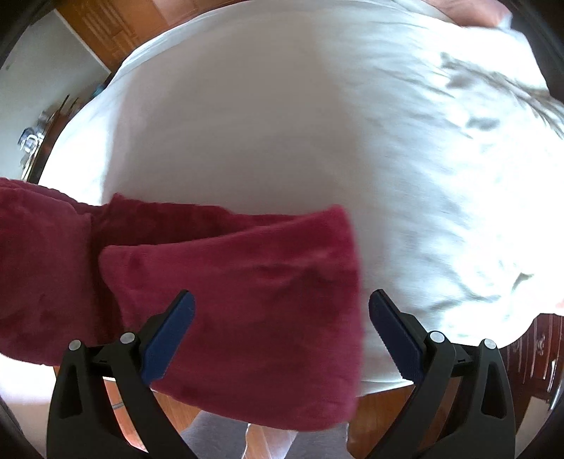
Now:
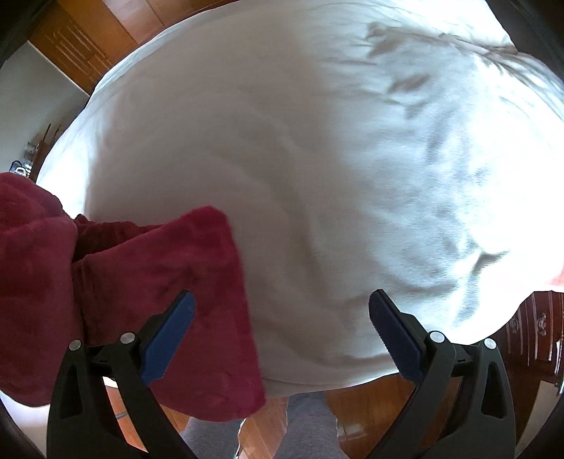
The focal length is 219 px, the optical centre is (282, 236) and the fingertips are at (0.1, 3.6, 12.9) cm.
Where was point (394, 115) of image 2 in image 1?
[472, 150]
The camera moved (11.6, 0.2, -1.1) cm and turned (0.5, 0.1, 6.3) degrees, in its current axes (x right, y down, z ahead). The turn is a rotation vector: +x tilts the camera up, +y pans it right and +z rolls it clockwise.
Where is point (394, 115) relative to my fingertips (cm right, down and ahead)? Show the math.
In image 1: (472, 150)
Lens distortion: too large to triangulate
Estimated depth ~ 21.9 cm
Right of the camera ~ 14.1 cm
Down from the camera ~ -15.2 cm
From the fingertips = (right, down, depth) - fingertips = (14.1, -15.2, 21.9) - (0.1, 3.6, 12.9) = (14.0, -18.8, 9.0) cm
Between the fingers? no
